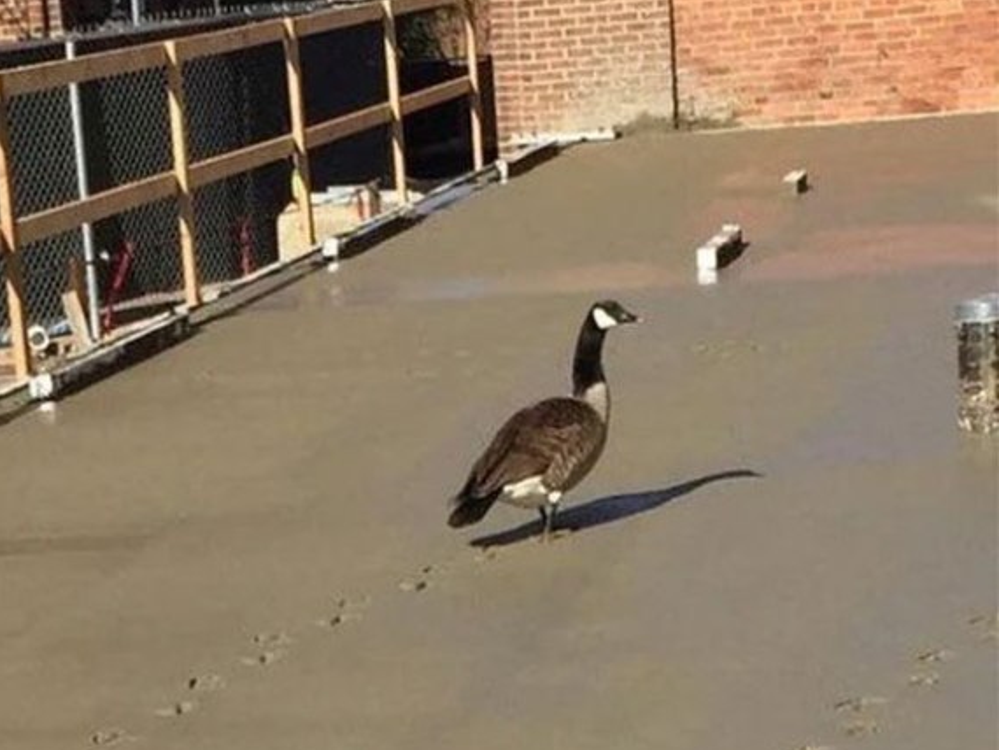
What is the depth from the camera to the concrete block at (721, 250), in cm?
1413.3
